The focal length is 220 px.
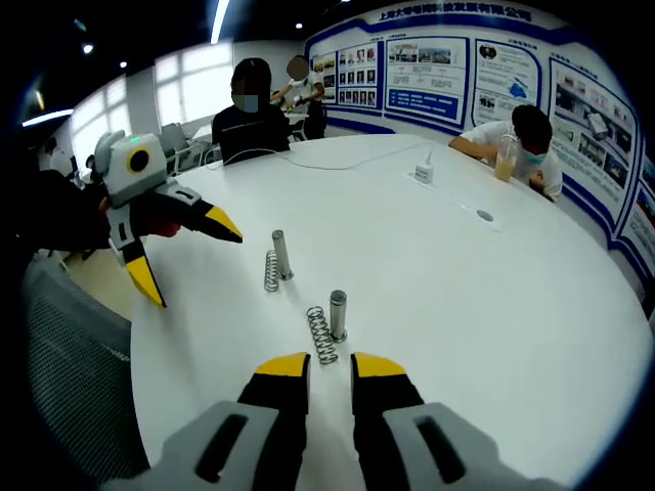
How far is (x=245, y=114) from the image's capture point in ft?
2.45

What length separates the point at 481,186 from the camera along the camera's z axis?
18.53 inches

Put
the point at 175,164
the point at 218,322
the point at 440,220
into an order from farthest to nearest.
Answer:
1. the point at 175,164
2. the point at 440,220
3. the point at 218,322

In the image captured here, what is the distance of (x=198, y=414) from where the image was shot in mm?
111

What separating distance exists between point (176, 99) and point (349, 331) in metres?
4.89

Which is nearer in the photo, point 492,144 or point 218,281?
point 218,281

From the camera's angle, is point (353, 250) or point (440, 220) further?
point (440, 220)

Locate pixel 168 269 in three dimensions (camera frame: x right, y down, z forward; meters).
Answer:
(-0.228, 0.024, 0.238)

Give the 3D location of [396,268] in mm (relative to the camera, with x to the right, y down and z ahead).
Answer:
(76, 19, 242)

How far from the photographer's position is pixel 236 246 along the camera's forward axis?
0.28m

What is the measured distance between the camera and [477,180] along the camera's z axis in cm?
50.6

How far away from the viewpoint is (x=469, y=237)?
28.9cm

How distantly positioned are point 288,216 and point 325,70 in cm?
424.0

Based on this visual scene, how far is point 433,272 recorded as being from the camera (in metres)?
0.23

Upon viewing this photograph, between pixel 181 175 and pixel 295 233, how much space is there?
0.59 meters

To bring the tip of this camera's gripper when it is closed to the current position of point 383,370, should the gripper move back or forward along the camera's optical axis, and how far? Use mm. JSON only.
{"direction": "back", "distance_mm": 46}

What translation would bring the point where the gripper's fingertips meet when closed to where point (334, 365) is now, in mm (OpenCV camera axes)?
(-2, 30, 33)

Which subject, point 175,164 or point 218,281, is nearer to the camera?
point 218,281

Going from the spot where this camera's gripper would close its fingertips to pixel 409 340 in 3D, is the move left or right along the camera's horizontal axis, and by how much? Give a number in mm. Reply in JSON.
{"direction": "right", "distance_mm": 66}

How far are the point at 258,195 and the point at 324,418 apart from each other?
1.248 feet

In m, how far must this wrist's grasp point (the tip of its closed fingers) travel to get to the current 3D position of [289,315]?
0.08

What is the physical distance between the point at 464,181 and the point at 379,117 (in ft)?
8.94

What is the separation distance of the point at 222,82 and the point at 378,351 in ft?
16.05

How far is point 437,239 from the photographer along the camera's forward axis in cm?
28.4

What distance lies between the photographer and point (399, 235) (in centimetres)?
29.0

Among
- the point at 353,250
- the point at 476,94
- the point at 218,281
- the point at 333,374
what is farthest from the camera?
the point at 476,94

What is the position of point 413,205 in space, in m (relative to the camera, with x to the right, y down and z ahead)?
(0.149, -0.085, 0.362)
